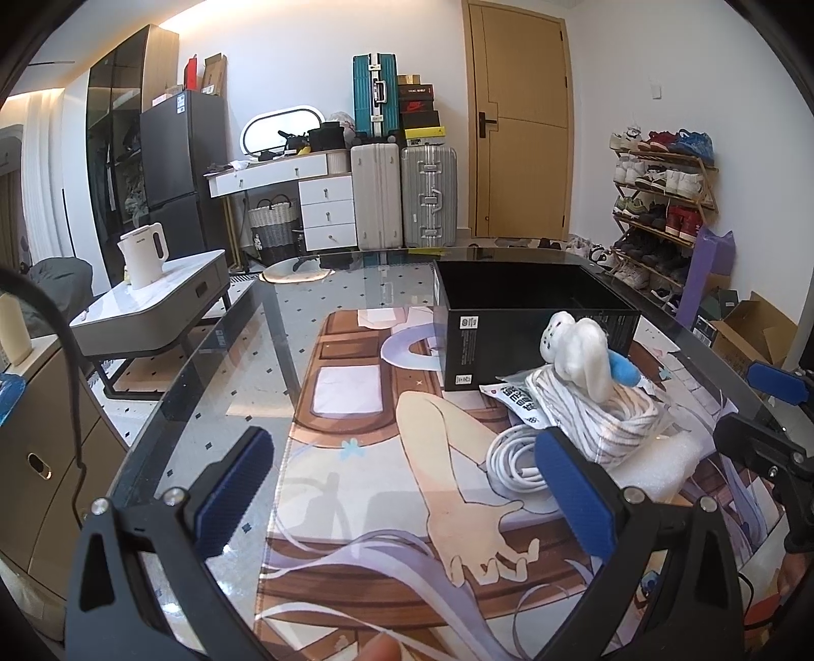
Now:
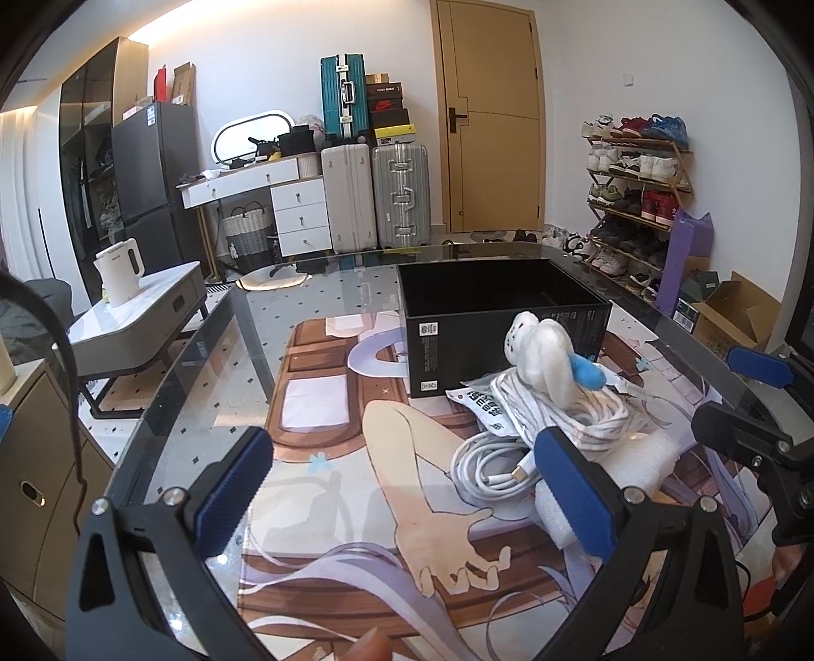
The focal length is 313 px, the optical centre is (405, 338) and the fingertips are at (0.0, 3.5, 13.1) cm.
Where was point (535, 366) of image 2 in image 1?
[576, 360]
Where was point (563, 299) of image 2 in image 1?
[593, 304]
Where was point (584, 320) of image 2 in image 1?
[615, 324]
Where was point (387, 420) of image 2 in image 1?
[420, 411]
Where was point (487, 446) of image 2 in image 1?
[521, 439]
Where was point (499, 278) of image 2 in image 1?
[533, 279]
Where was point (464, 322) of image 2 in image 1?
[503, 318]
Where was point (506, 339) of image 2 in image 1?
[543, 337]
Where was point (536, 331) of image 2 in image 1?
[577, 328]
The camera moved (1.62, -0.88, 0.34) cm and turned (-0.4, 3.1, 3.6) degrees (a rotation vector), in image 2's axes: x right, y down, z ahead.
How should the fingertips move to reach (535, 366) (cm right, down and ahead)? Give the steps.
Match in image 1: (576, 360)
Lens distortion: too large to triangulate
Depth by eye ≈ 14.5 cm
Right of the camera ≈ 6.4 cm
Down from the camera ≈ 1.4 cm
From the fingertips = (right, down, depth) − fingertips = (6.4, 1.4, 14.5) − (0.0, 3.5, 13.1) = (6.4, -2.1, 1.4) cm
Would closing now pinch that exact spot? no
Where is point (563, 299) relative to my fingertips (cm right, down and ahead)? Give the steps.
Match in image 1: (593, 304)
Lens distortion: too large to triangulate
Depth by eye ≈ 29.7 cm
Right of the camera ≈ 16.6 cm
Down from the camera ≈ -4.0 cm
From the fingertips = (right, down, depth) − fingertips = (16.6, -4.0, 29.7) − (0.0, 3.5, 13.1) = (16.6, -7.5, 16.6) cm
Would closing now pinch that exact spot? no
